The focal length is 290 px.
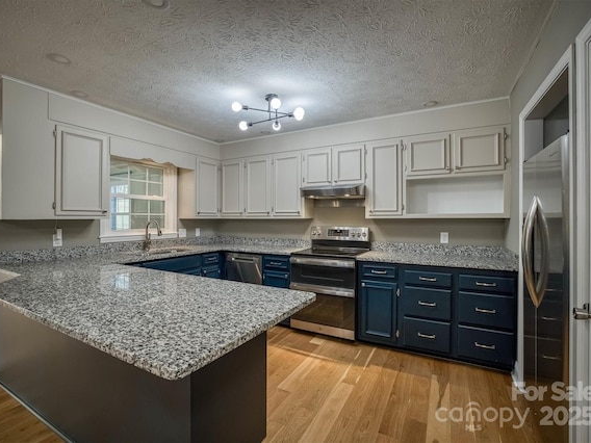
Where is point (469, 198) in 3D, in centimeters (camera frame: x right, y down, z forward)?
(186, -25, 322)

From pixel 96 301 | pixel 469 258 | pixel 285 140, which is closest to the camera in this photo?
pixel 96 301

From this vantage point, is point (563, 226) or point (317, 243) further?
point (317, 243)

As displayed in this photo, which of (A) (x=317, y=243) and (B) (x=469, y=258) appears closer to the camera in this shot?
(B) (x=469, y=258)

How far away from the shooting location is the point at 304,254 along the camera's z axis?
3.30 m

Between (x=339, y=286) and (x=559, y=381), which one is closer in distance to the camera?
(x=559, y=381)

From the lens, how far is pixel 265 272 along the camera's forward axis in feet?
11.7

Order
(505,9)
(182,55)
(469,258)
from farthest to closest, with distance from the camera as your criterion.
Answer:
(469,258)
(182,55)
(505,9)

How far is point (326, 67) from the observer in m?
2.19

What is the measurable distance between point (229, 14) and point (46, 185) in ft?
7.04

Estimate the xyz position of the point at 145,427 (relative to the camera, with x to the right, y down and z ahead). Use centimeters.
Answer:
(-55, 75, 106)

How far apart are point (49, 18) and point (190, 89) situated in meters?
1.06

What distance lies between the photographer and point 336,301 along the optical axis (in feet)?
10.2

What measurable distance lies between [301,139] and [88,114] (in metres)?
2.30

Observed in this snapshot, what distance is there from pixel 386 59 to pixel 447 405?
8.01 ft

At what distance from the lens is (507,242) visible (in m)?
2.90

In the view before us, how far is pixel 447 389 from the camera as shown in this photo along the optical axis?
2.24 meters

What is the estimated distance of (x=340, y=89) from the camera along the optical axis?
2.60 meters

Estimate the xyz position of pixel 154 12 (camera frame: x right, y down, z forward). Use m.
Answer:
(-0.78, -1.15, 1.59)

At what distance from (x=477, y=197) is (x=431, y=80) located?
1417 mm

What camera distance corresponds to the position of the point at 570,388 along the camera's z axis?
4.40 ft

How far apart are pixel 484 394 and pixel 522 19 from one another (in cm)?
244

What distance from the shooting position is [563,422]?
4.53ft
